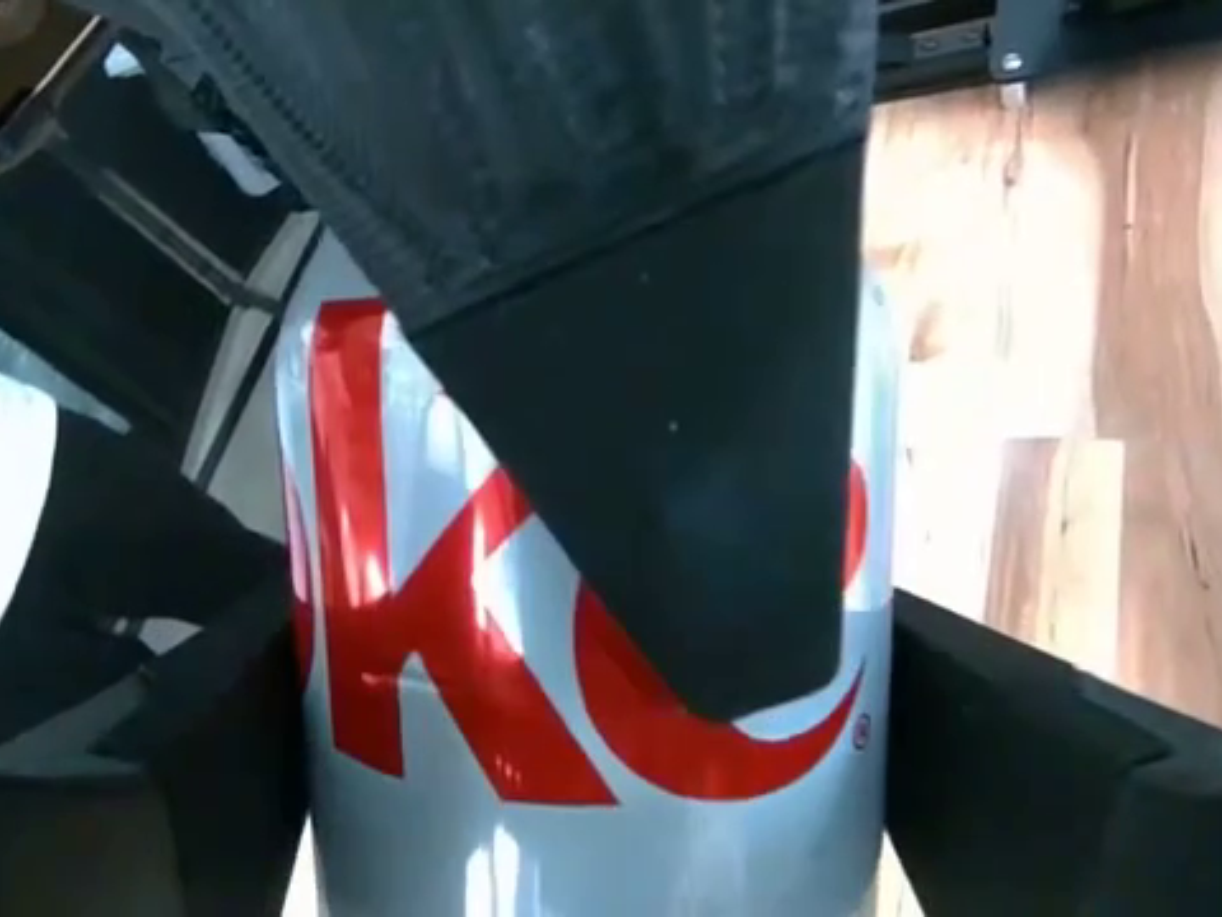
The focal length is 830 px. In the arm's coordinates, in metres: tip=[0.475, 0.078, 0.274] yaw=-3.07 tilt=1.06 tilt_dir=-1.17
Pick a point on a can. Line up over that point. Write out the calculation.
Can: at (456, 689)
Spot straight below the gripper: (599, 599)
Error right in the picture: about 0.002 m
Error up in the picture: about -0.024 m
Picture right, in the arm's axes = (cos(yaw), sin(yaw)) = (cos(-3.07), sin(-3.07)) = (-0.997, -0.072)
Picture up, in the arm's axes = (-sin(yaw), cos(yaw)) = (0.072, -0.997)
Move = error right * picture right + error up * picture up = 0.002 * (-0.997, -0.072) + (-0.024) * (0.072, -0.997) = (-0.004, 0.024) m
Goal = tip + move = (0.475, 0.078) + (-0.004, 0.024) = (0.471, 0.102) m
Length of the move = sqrt((-0.004)^2 + 0.024^2) = 0.024 m
Lined up before moving (within 0.02 m)? 0.024 >= 0.02, so no
